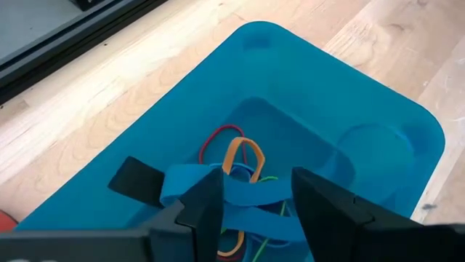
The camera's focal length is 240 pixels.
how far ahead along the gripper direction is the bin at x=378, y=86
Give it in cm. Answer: 3.3 cm.
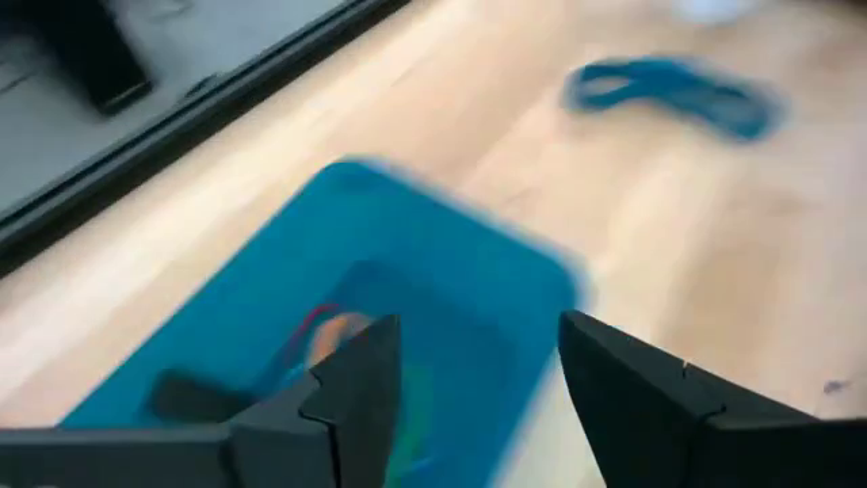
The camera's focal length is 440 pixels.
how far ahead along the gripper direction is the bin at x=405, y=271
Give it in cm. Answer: 12.5 cm.
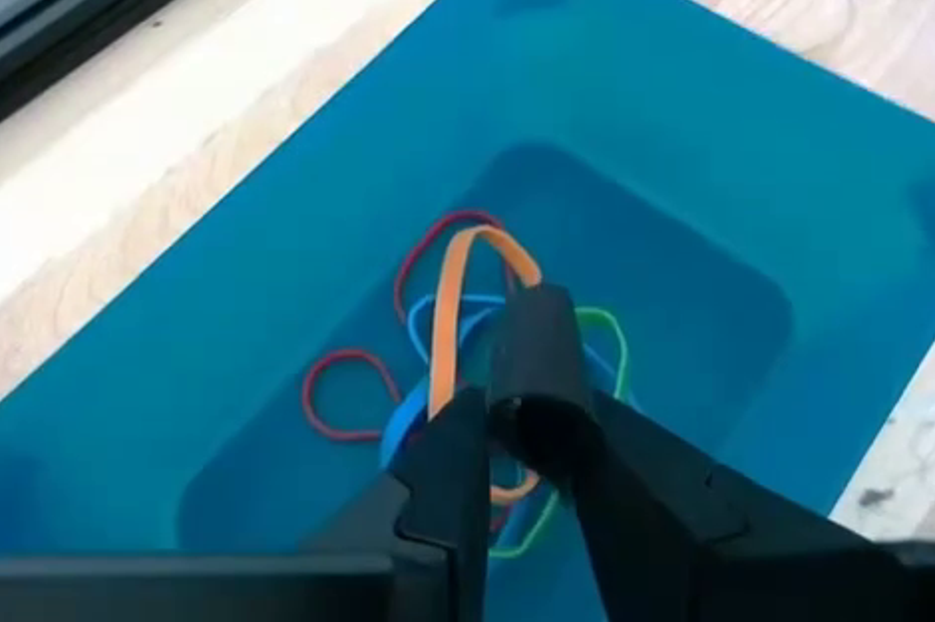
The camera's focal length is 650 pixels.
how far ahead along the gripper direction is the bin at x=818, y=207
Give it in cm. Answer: 6.4 cm.
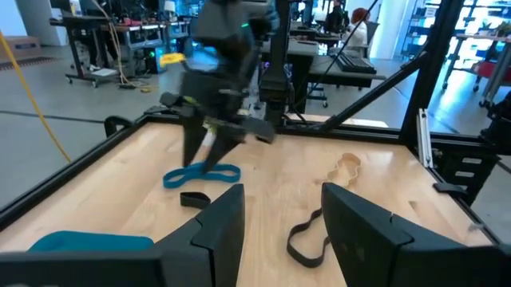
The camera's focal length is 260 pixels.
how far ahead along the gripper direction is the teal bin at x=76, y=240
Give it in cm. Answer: 13.4 cm.
